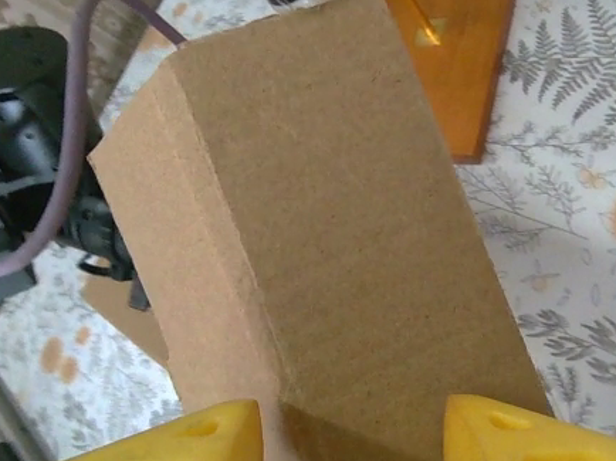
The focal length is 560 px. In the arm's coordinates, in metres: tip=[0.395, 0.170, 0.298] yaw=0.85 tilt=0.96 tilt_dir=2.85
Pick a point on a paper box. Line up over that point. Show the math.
Paper box: pixel (283, 192)
Where the gripper would land: (353, 423)
Error right in the image ~ -0.001 m
Error up in the image ~ 0.035 m
Image right, in the arm's axes = (cos(yaw), sin(yaw)) = (cos(0.85), sin(0.85)) = (0.660, 0.751)
Image up, in the arm's axes = (-sin(yaw), cos(yaw)) = (-0.751, 0.660)
Move = error right * image right + error up * image up = -0.001 * (0.660, 0.751) + 0.035 * (-0.751, 0.660) = (-0.027, 0.022) m
Goal = tip + move = (0.395, 0.170) + (-0.027, 0.022) = (0.368, 0.192) m
Distance to move = sqrt((-0.027)**2 + 0.022**2) = 0.035 m
Lined up before moving (within 0.02 m)? 0.035 >= 0.02, so no
